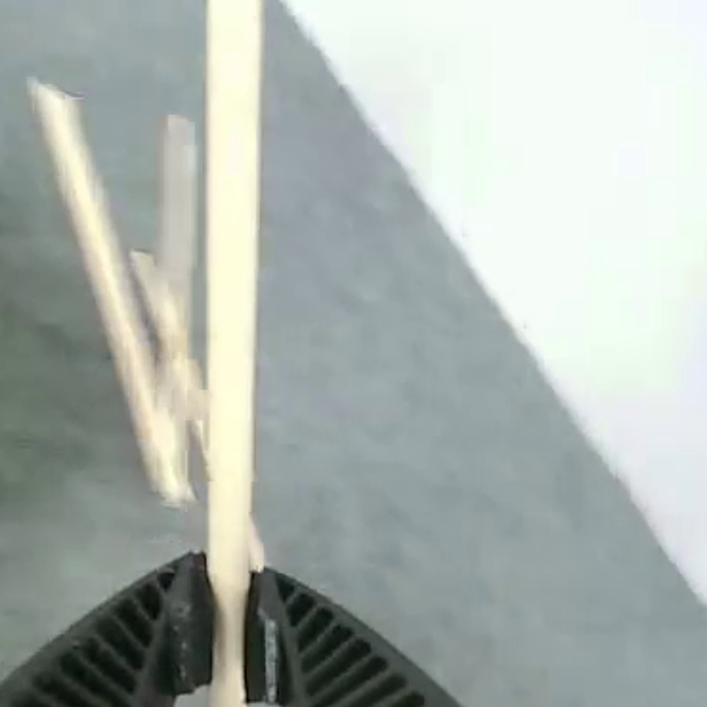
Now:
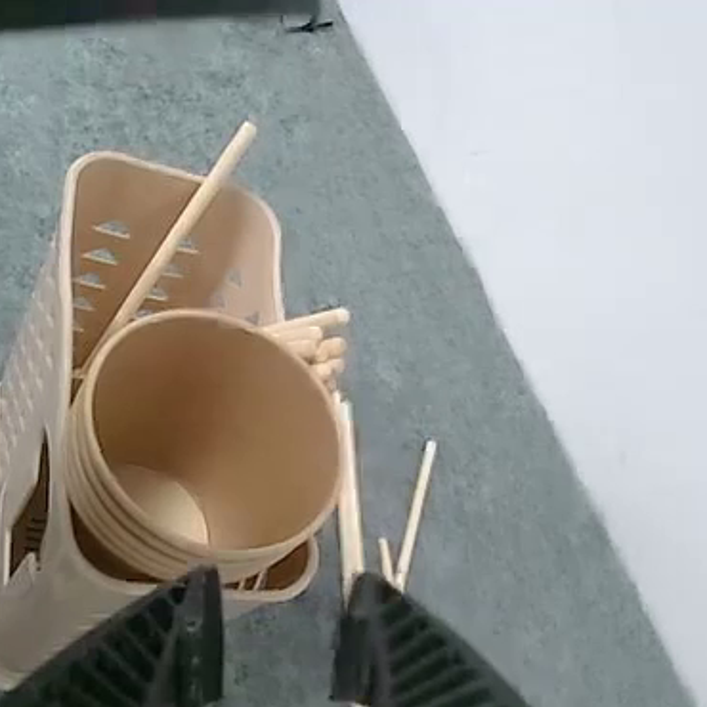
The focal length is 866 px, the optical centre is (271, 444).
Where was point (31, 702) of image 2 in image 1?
on the gripper
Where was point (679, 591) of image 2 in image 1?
[507, 265]
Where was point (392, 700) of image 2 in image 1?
on the gripper
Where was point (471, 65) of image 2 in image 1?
out of view
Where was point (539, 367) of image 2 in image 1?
[334, 37]
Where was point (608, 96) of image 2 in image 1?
out of view
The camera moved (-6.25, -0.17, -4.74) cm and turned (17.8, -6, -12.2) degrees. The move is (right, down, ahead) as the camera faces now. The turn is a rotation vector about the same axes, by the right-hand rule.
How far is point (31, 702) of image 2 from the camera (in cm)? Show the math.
In image 1: it moves with the camera, so can't triangulate
Depth by eye ≈ 10.0 cm
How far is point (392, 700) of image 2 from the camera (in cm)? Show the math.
In image 1: it moves with the camera, so can't triangulate
Depth by eye ≈ 10.3 cm
